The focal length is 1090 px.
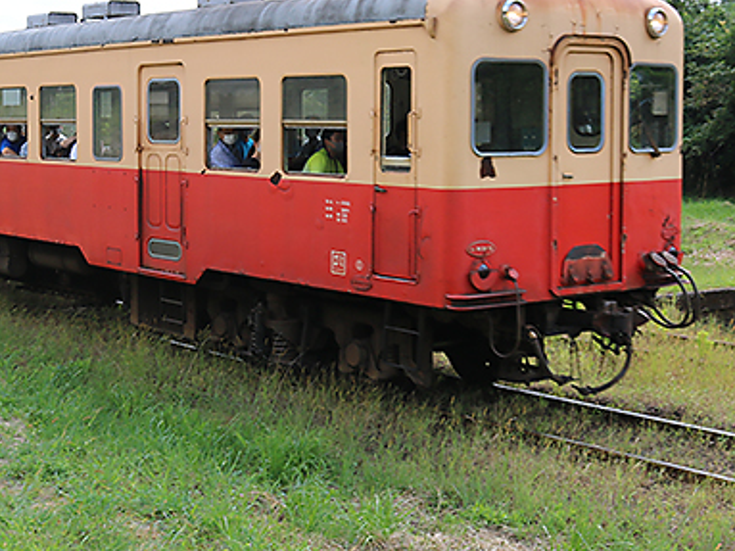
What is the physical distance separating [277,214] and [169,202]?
1640 mm

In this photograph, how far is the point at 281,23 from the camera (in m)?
9.08

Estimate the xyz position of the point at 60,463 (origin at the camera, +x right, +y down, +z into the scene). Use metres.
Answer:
(-2.14, 1.31, 7.52)

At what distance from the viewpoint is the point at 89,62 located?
11.3m

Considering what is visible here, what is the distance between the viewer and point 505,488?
291 inches

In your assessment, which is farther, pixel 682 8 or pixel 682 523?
pixel 682 8

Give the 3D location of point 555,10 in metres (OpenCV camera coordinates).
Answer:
(1.42, -2.01, 8.37)

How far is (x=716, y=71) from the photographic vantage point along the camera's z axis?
30249 millimetres

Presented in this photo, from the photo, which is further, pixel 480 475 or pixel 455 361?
pixel 455 361

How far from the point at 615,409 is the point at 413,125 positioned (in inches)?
126

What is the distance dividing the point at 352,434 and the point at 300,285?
166 centimetres

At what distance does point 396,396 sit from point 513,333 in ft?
3.99

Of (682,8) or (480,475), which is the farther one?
(682,8)

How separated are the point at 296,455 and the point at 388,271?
5.25 feet

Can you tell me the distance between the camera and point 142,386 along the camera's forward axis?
31.6 feet

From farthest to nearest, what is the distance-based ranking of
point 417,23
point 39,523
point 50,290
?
1. point 50,290
2. point 417,23
3. point 39,523

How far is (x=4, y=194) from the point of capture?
505 inches

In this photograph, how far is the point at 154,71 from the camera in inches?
411

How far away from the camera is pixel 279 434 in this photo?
7915 millimetres

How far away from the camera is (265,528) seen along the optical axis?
6.51m

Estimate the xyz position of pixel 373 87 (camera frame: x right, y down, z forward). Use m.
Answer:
(0.04, -1.44, 8.35)

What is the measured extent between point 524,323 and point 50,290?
7.96 meters

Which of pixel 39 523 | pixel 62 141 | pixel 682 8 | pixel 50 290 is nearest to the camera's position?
pixel 39 523
